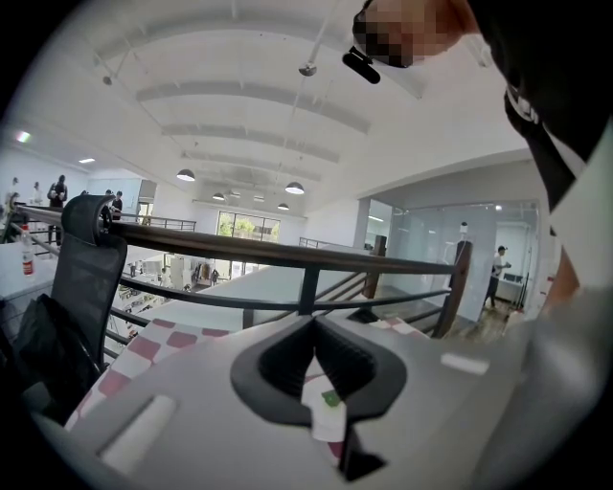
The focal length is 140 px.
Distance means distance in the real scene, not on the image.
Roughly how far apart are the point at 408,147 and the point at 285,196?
4520 millimetres

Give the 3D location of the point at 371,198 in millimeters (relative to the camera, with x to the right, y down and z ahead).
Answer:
(1585, -1195, 3416)

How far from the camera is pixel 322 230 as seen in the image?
4796 mm

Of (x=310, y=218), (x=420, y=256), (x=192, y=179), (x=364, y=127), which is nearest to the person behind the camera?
(x=364, y=127)

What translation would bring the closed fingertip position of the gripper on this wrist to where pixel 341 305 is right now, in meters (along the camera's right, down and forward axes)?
(0.138, 0.217, 0.501)

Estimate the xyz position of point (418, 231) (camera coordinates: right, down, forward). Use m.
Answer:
(2.997, -0.395, 3.413)

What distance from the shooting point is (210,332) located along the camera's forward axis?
13.53 inches

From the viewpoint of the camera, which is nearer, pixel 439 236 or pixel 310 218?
pixel 439 236

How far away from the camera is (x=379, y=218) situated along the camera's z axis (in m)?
4.00

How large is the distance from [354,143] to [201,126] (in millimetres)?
4000

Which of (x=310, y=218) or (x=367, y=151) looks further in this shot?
(x=310, y=218)

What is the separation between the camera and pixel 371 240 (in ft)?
13.10

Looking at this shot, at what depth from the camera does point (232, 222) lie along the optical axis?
5023mm

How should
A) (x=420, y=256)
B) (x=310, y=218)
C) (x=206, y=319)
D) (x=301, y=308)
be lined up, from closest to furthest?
1. (x=301, y=308)
2. (x=206, y=319)
3. (x=420, y=256)
4. (x=310, y=218)

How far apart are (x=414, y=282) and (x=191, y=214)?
303.50 inches

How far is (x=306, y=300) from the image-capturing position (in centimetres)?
54.8

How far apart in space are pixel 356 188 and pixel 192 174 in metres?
4.01

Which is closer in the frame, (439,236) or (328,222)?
(439,236)

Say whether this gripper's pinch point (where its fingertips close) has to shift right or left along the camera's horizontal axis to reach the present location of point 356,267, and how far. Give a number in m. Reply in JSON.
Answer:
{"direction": "right", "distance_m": 0.196}

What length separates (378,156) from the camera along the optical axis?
232.8cm

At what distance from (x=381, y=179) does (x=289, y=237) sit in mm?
3837

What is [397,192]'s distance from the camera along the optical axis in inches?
110.33

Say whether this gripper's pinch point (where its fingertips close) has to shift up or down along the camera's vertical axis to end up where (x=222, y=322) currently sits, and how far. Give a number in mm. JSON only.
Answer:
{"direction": "down", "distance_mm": 780}

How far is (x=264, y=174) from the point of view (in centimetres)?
472.4

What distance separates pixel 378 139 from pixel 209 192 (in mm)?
5843

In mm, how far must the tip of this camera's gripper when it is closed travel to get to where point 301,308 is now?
478

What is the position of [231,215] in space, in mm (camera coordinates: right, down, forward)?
(-2911, -1119, 5008)
